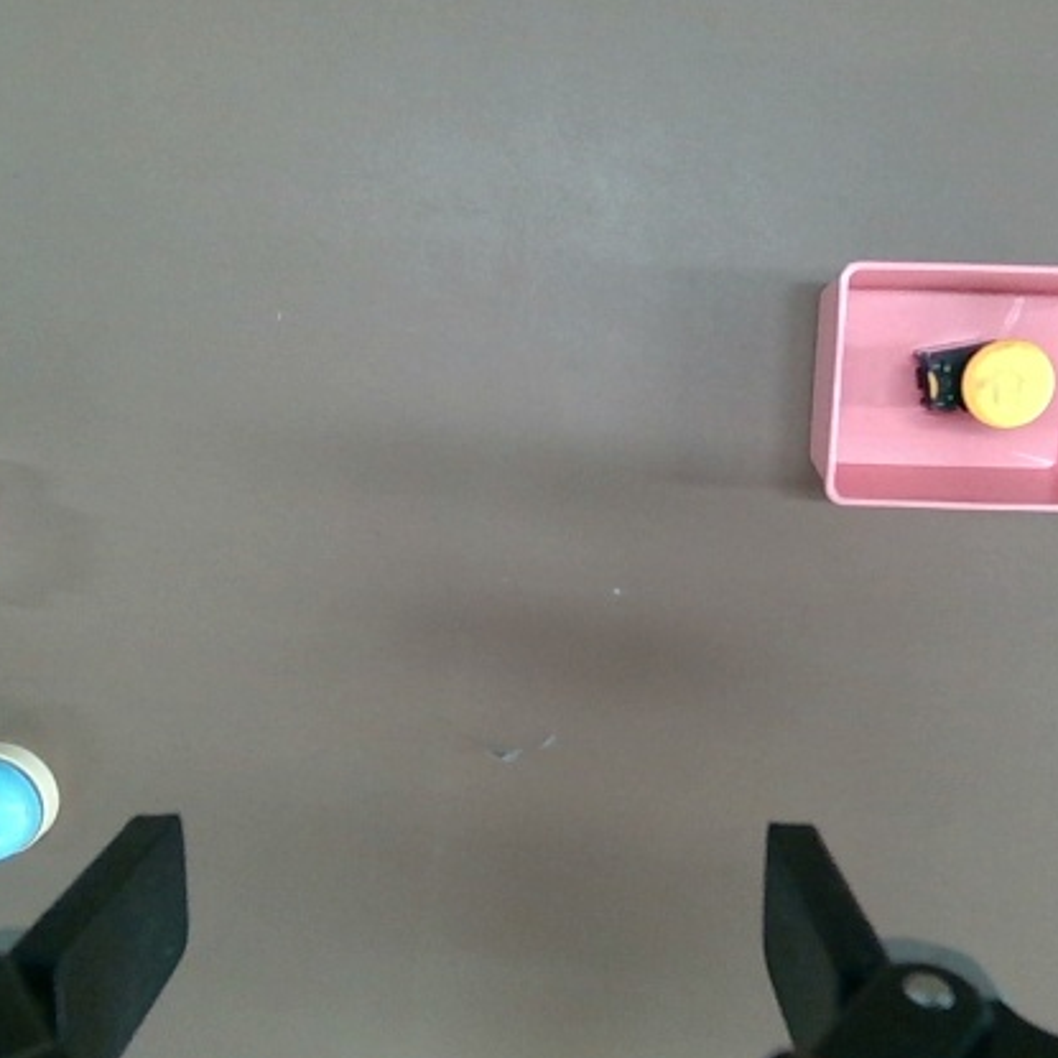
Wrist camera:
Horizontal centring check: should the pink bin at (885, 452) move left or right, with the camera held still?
left
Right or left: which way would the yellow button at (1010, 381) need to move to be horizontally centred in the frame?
left
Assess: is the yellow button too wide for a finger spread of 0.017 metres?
yes
